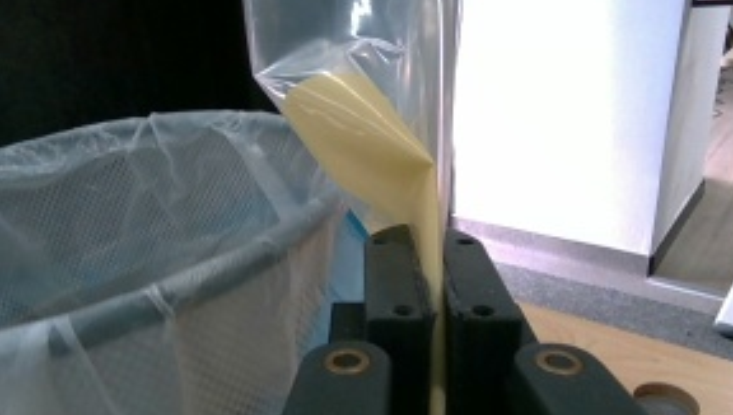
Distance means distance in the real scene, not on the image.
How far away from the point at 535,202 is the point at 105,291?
1731 mm

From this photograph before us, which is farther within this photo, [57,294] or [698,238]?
[698,238]

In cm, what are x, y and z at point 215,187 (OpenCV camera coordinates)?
(-9.2, -1.2, 34.0)

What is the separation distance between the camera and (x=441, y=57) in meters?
0.113

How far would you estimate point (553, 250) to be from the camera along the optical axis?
1927mm

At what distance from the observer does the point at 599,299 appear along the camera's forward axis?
1.698 meters

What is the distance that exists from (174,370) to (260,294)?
3.3 cm

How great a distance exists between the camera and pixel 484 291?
8.4 cm

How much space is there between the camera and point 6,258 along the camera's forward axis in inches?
12.16

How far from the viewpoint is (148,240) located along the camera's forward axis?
13.70 inches

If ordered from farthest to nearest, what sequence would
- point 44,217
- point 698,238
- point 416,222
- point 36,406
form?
point 698,238 → point 44,217 → point 36,406 → point 416,222

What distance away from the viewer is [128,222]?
34.1 cm

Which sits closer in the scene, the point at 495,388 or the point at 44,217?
the point at 495,388

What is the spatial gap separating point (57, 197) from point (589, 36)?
161.1 cm

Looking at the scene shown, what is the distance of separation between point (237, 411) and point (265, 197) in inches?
6.58

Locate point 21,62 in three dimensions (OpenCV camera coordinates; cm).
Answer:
(-69.9, -29.3, 113.9)

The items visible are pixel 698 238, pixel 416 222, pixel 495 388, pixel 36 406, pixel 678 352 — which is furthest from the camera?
pixel 698 238

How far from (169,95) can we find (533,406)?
1.450 meters

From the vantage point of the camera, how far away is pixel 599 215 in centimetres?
179.6

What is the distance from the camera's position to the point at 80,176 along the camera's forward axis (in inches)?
12.75

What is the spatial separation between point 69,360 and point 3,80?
1.222 metres

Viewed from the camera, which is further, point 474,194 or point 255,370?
point 474,194

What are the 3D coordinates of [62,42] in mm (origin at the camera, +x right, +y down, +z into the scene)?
(-638, -346, 1183)
